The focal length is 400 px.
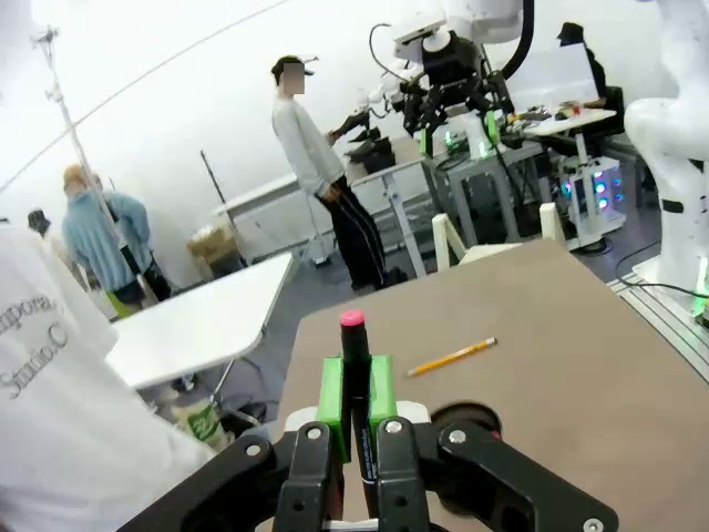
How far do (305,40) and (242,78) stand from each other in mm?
734

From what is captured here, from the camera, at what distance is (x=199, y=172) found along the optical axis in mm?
3944

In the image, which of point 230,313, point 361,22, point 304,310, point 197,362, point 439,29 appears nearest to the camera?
point 439,29

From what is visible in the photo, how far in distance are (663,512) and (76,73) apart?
528.9 centimetres

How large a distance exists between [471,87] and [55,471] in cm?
72.4

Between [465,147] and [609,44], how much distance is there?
1873 millimetres

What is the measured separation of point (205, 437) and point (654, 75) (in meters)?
3.98

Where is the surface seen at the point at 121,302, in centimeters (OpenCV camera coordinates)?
(-172.0, 19.7, 256.4)

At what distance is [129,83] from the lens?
348.5 cm

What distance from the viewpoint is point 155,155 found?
3834mm

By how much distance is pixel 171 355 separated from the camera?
1003 mm

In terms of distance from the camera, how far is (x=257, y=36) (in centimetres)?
343.3

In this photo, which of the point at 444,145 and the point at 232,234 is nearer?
the point at 444,145

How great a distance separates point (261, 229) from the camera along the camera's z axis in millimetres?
4162

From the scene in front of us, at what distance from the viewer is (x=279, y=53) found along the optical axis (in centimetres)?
352.2

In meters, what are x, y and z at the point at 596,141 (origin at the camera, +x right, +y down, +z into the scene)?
(1.903, -1.068, 2.710)

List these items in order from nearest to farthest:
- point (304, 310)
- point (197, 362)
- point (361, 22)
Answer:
point (197, 362), point (304, 310), point (361, 22)

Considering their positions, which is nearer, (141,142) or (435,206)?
(435,206)

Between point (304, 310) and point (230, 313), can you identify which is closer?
point (230, 313)

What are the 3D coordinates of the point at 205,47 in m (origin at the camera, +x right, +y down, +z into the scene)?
(-1.557, -2.312, 3.430)

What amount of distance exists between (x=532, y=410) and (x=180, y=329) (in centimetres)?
103.6

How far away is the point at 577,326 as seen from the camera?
560 millimetres

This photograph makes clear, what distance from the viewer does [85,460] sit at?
391 mm
